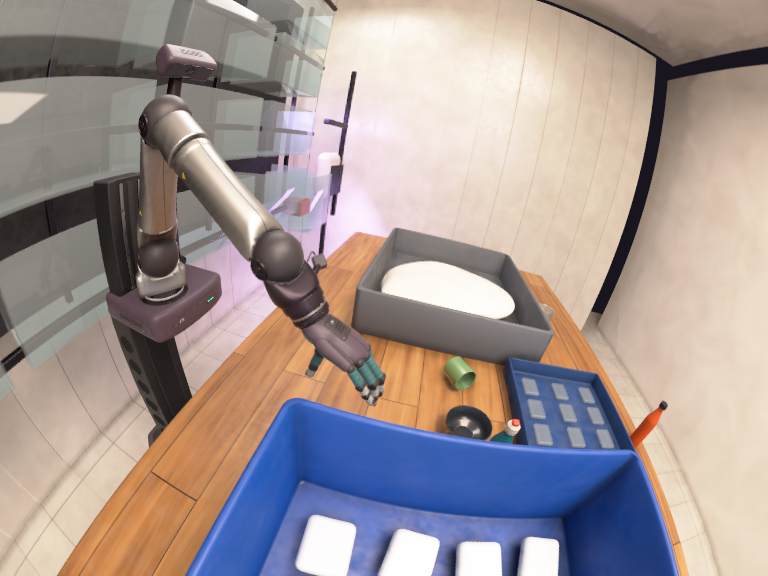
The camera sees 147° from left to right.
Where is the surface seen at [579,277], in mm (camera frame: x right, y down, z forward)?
(2018, -108, 2641)

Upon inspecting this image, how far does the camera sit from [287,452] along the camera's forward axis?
1.306 feet

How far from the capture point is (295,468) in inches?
18.09

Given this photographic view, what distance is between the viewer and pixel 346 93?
2.337m

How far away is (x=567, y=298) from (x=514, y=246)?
86.3cm

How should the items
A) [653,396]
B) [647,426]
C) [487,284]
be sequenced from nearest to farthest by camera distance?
[647,426] → [487,284] → [653,396]

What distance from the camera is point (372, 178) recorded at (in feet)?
8.685

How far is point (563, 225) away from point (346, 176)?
2.130 metres

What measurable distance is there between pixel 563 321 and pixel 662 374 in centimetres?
172.2

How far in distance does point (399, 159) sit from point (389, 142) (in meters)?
0.183

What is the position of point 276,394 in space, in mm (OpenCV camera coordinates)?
(-279, 277, 712)

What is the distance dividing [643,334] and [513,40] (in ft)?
10.045

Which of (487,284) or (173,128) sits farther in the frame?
(487,284)

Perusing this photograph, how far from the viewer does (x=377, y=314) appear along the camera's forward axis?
97.8cm

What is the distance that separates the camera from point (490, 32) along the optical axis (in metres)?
1.855

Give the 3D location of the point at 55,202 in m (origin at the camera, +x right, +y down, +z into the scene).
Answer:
(-1.153, -0.300, 0.558)

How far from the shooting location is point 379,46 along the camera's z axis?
2093 mm

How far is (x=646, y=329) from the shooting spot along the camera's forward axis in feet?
7.103

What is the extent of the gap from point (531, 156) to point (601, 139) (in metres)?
0.783

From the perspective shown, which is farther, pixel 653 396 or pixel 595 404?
pixel 653 396

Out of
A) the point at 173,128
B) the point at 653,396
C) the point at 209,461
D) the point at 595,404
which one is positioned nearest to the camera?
the point at 173,128

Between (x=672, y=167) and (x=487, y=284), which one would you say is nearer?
(x=487, y=284)

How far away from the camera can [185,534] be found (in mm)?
329
